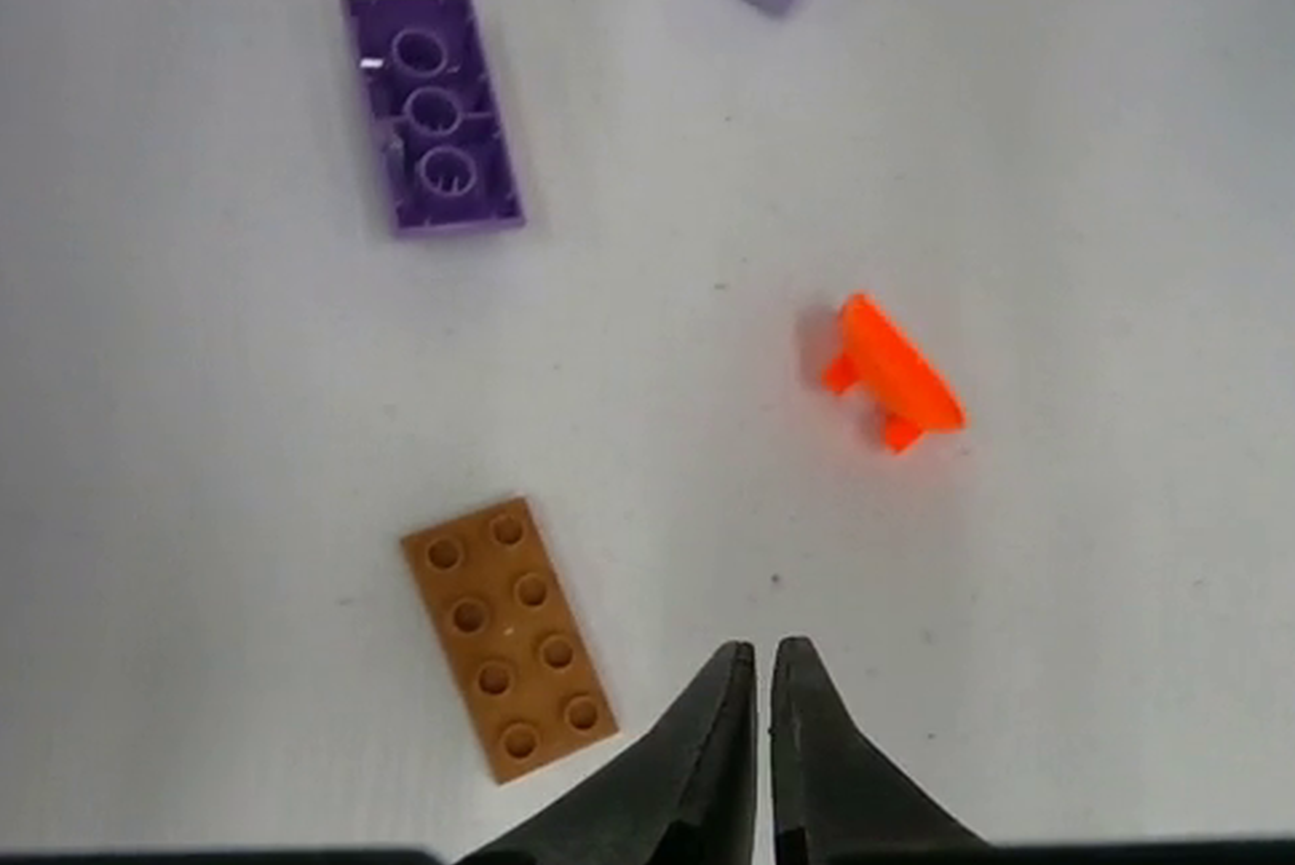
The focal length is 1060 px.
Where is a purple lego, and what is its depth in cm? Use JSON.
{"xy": [416, 38], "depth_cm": 26.1}
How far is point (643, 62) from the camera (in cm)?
30.7
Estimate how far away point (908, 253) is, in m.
0.329
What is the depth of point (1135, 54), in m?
0.381
